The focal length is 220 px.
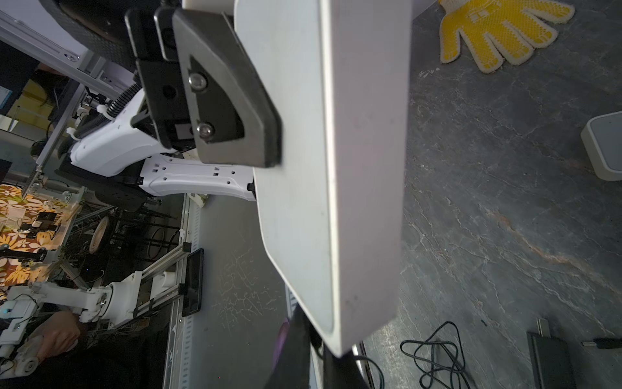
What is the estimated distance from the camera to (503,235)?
288 mm

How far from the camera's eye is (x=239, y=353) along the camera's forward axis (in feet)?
1.543

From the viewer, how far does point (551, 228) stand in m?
0.265

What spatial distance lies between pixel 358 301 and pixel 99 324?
1.146m

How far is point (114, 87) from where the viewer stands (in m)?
0.508

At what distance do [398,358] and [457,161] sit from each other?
11.41 inches

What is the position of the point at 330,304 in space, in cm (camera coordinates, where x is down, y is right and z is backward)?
(3.1, 0.5, -6.1)

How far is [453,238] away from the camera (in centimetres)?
31.9

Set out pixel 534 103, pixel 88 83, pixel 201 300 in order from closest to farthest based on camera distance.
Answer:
1. pixel 534 103
2. pixel 88 83
3. pixel 201 300

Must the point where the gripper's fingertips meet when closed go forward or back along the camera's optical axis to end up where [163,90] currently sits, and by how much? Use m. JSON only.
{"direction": "forward", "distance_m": 0.020}

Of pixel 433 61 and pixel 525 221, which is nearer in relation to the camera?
pixel 525 221

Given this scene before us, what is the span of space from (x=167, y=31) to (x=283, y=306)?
454 mm

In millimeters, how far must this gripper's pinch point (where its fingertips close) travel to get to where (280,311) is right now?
405

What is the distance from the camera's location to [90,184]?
12.63 inches

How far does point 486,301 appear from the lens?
27.7 centimetres

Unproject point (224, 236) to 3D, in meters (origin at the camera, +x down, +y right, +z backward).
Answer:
(0.135, -0.263, -0.637)

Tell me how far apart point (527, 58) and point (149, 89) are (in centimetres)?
49.0

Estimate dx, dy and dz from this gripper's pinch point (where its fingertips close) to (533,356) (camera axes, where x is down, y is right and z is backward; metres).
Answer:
(0.115, 0.229, -0.133)

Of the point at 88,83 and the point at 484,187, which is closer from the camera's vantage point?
the point at 484,187

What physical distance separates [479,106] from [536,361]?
32.3 centimetres

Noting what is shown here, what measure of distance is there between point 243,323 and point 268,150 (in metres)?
0.537

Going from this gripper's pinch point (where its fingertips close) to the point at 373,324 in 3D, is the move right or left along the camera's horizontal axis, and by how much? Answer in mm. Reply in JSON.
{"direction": "right", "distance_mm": 19}

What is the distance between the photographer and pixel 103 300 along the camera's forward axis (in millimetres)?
745

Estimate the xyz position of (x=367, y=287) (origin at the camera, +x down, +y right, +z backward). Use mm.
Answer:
(27, 15, -62)

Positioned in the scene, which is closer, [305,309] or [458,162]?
[305,309]

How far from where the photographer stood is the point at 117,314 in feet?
2.393

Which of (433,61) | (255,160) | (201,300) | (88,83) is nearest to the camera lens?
(255,160)
